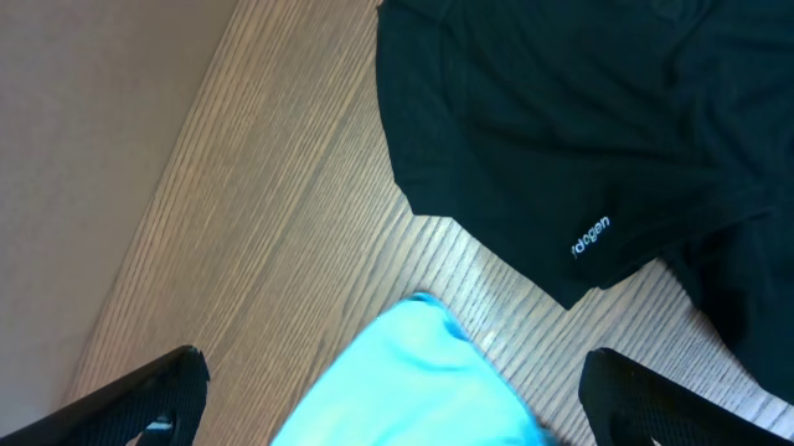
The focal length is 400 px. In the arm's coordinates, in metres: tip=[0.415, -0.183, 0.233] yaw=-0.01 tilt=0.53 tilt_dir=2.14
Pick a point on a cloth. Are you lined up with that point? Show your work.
Cloth: pixel (412, 390)
Where the gripper would land: (486, 268)
Gap right in the image ≈ -0.062 m
Gap up in the image ≈ -0.106 m
Image right, in the arm's axes = (cos(yaw), sin(yaw)) = (cos(-0.01), sin(-0.01)) = (1.000, -0.010)
Image up, in the arm's axes = (-sin(yaw), cos(yaw)) = (0.010, 1.000)
Move = gap right × image right + gap up × image up = -0.062 × (1.000, -0.010) + (-0.106) × (0.010, 1.000) = (-0.063, -0.105) m
Target = tip + move = (0.415, -0.183) + (-0.063, -0.105) = (0.352, -0.288) m
Length of the move = √((-0.063)² + (-0.105)²) = 0.122 m
Lined up (within 0.02 m)? 0.122 ≥ 0.02, so no
